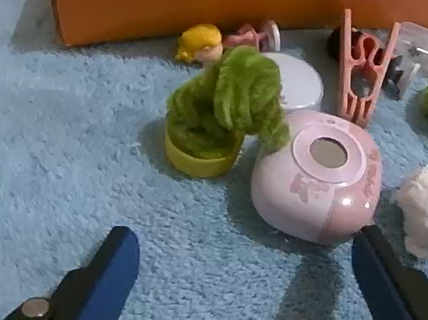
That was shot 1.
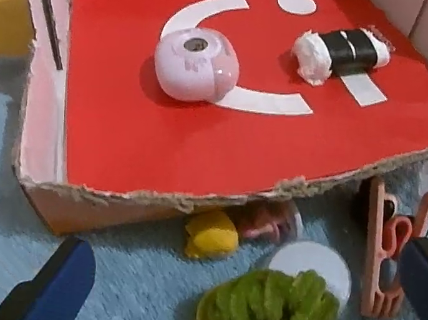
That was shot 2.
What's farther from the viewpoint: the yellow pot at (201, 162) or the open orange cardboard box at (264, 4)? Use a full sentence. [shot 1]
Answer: Between the yellow pot at (201, 162) and the open orange cardboard box at (264, 4), the more distant from the lens is the open orange cardboard box.
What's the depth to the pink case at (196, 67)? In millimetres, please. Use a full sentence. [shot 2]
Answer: Seen from the camera, the pink case at (196, 67) lies at a depth of 192 millimeters.
